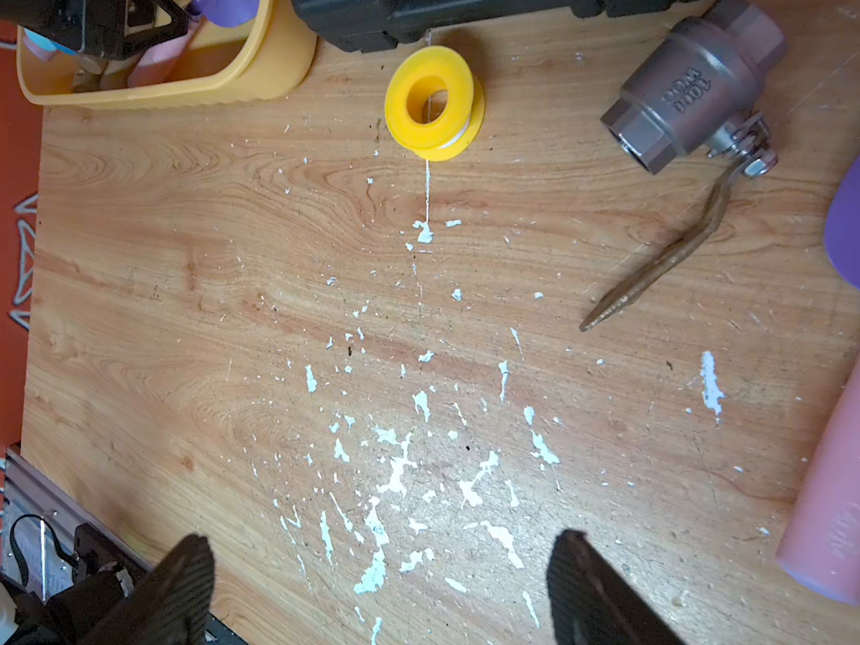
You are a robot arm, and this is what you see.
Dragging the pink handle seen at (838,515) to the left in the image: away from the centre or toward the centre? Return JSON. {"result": "toward the centre"}
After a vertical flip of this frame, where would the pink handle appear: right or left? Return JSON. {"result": "right"}
